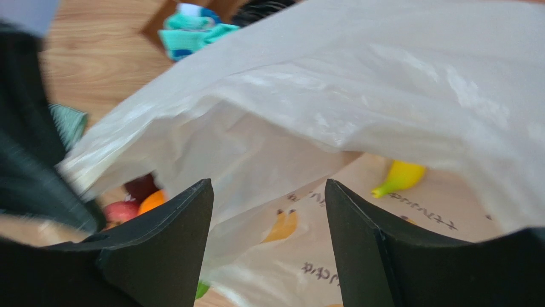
Q1. What's the camera depth reading for the spot at 115,17?
A1. 59.7 cm

Q2. how far is it the spot at 32,117 to the spot at 21,233
A2. 54.9 cm

Q3. how far between the spot at 14,108 and the spot at 115,17
A3. 56.1 cm

Q4. Is the spot at 14,108 less than 6.7 cm from the camera? Answer yes or no.
A4. no

Q5. Depth reading at the spot at 81,188?
A5. 16.1 cm

Q6. depth of the spot at 50,122
A6. 16.3 cm

Q7. Which of the two, the spot at 21,233 or the spot at 25,194, is further from the camera?
A7. the spot at 21,233

Q8. Distance of the spot at 32,117 from the lens?
A8. 15.5 cm

